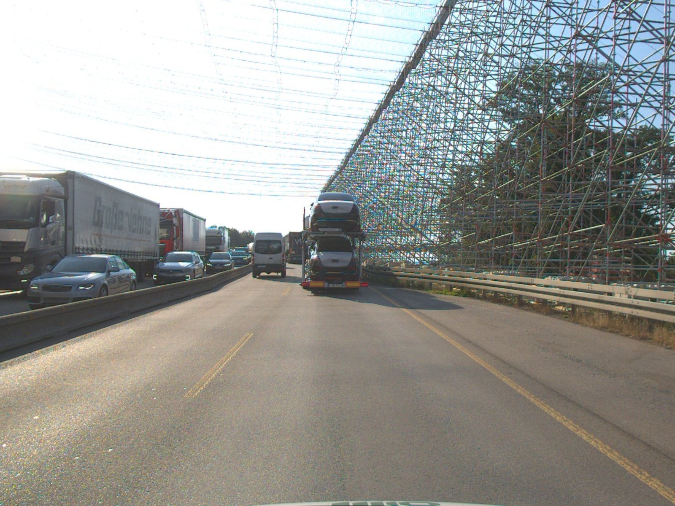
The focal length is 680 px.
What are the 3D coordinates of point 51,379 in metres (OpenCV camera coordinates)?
(-3.42, 1.44, 8.22)

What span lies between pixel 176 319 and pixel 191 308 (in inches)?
133

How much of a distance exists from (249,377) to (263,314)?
8.72 meters

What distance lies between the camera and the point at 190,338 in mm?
12153

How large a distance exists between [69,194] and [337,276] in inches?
406

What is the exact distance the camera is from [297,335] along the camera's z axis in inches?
503

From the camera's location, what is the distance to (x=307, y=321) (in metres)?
15.5

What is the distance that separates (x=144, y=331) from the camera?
13.2 meters

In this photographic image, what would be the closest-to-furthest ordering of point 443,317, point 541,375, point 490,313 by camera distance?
point 541,375 < point 443,317 < point 490,313

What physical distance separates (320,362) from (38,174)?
60.5 ft

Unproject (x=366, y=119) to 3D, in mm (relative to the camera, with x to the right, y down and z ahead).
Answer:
(3409, -14698, 78492)

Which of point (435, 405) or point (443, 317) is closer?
point (435, 405)

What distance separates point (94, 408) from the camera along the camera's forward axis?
6644 millimetres

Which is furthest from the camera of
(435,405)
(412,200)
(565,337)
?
(412,200)

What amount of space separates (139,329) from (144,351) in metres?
3.20

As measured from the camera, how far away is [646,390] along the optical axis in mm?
7717

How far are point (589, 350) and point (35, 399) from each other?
818 centimetres

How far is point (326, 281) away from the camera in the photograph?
25712mm

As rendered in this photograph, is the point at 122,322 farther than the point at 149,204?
No

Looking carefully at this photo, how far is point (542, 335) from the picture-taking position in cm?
1302

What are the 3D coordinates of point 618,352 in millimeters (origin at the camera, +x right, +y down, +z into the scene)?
(4485, 1509, 10806)

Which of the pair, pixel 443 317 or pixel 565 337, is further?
pixel 443 317

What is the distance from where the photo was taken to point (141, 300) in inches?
701
